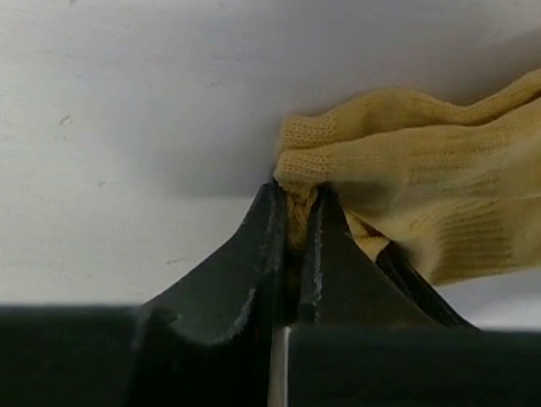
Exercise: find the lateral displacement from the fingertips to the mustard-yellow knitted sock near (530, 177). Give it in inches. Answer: 2.0 inches right.
